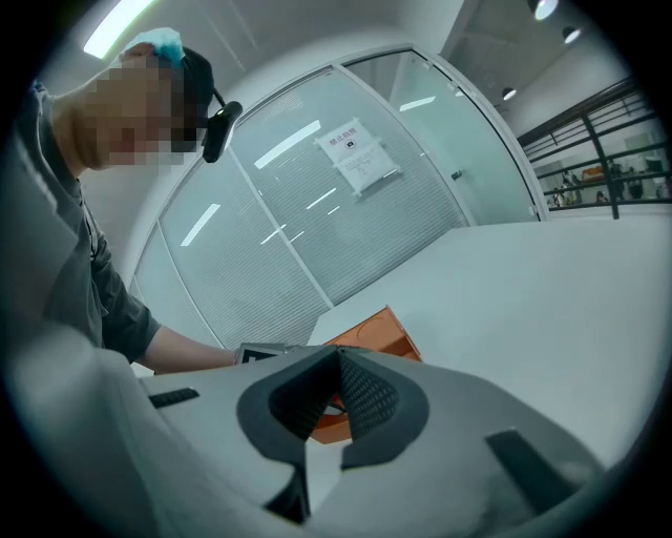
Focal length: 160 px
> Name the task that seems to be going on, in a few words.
Handling an orange box with a gripper
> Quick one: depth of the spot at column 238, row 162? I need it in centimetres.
96.7
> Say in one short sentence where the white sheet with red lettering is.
The white sheet is stuck on the glass partition.
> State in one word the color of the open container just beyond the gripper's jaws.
Orange
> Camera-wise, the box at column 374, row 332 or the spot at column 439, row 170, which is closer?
box at column 374, row 332
